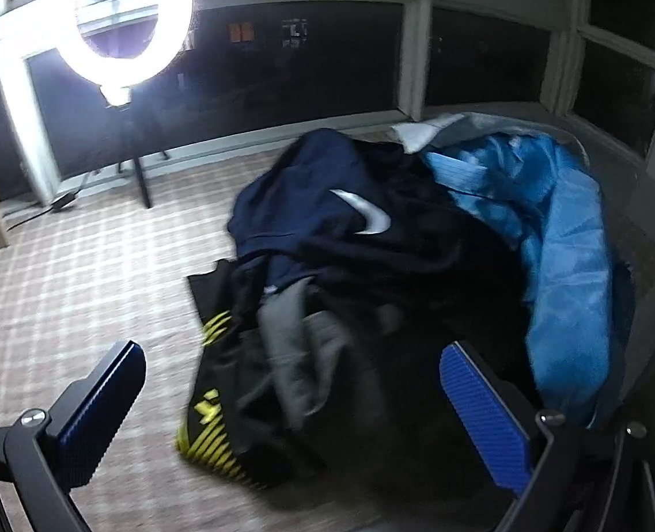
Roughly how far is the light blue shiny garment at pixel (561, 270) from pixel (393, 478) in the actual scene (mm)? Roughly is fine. 218 mm
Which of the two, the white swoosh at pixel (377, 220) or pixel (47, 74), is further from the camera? My answer is pixel (47, 74).
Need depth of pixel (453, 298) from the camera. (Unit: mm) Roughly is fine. 276 mm, roughly.
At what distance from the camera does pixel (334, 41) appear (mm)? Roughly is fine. Looks like 664 mm.
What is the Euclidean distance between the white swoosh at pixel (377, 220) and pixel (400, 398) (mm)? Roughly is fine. I'd say 145 mm.
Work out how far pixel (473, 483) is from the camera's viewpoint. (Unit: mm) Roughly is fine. Depth: 253 mm.
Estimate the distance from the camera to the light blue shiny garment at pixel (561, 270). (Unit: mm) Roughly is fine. 260 mm or so.
